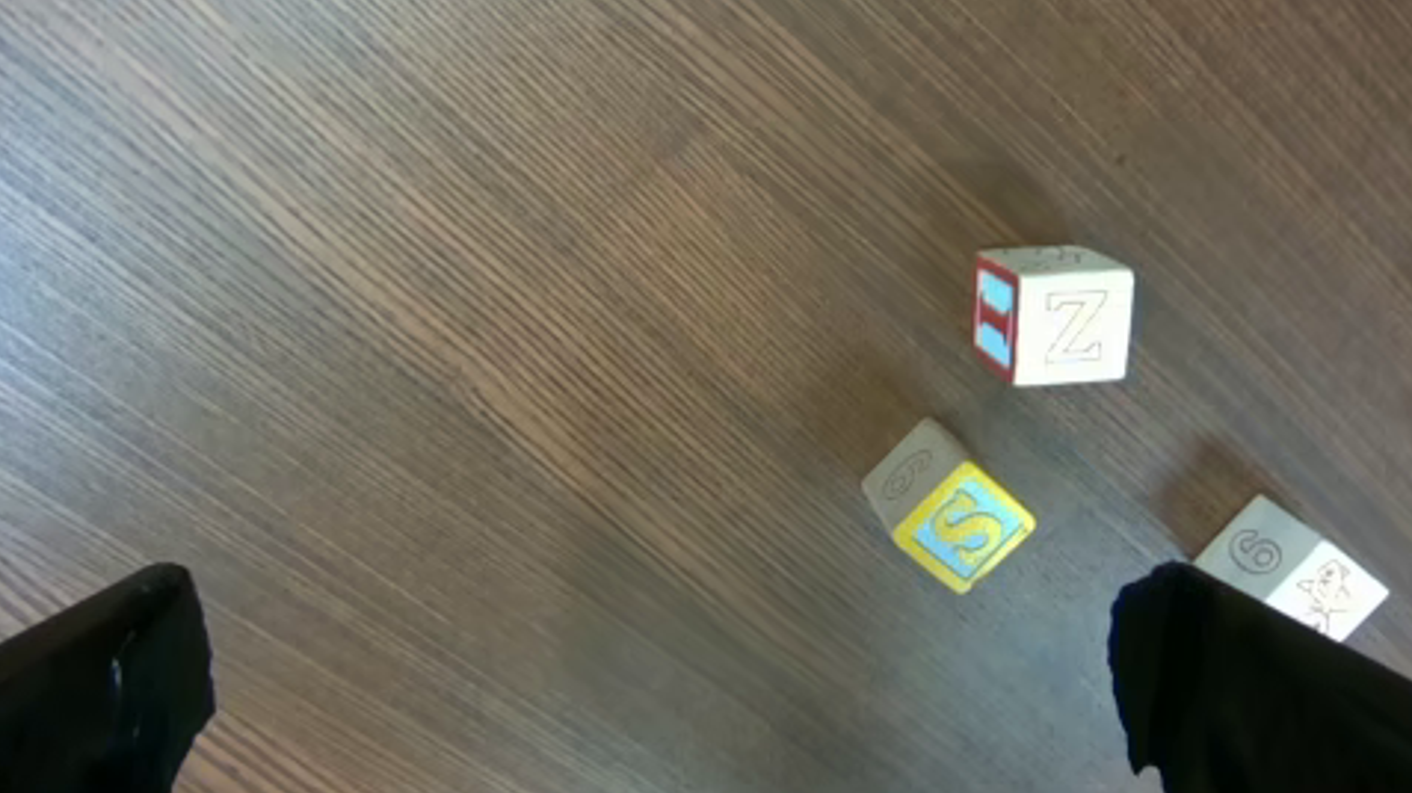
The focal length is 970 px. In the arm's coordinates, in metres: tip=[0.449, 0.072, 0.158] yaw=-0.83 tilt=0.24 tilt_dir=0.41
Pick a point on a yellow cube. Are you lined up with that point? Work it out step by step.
Yellow cube: pixel (954, 516)
Where the gripper would land: (622, 260)
Offset right in the image ≈ 0.086 m
Offset up in the image ≈ -0.063 m
Image right, in the arm's axes = (cos(yaw), sin(yaw)) = (cos(-0.83), sin(-0.83)) = (0.675, -0.738)
Image up, in the arm's axes = (-sin(yaw), cos(yaw)) = (0.738, 0.675)
Move = offset right * image right + offset up * image up = 0.086 * (0.675, -0.738) + (-0.063) * (0.738, 0.675) = (0.012, -0.106) m
New position = tip + move = (0.449, 0.072) + (0.012, -0.106) = (0.461, -0.034) m
Distance to move = sqrt(0.012^2 + (-0.106)^2) = 0.107 m
Lined up (within 0.02 m)? 0.107 >= 0.02, so no
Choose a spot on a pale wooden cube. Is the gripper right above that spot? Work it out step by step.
Pale wooden cube: pixel (1271, 554)
Where the gripper would land: (622, 260)
Offset right in the image ≈ 0.186 m
Offset up in the image ≈ -0.084 m
Image right, in the arm's axes = (cos(yaw), sin(yaw)) = (cos(-0.83), sin(-0.83)) = (0.675, -0.738)
Image up, in the arm's axes = (-sin(yaw), cos(yaw)) = (0.738, 0.675)
Move = offset right * image right + offset up * image up = 0.186 * (0.675, -0.738) + (-0.084) * (0.738, 0.675) = (0.064, -0.194) m
New position = tip + move = (0.449, 0.072) + (0.064, -0.194) = (0.513, -0.122) m
Distance to move = sqrt(0.064^2 + (-0.194)^2) = 0.204 m
Lined up (within 0.02 m)? 0.204 >= 0.02, so no
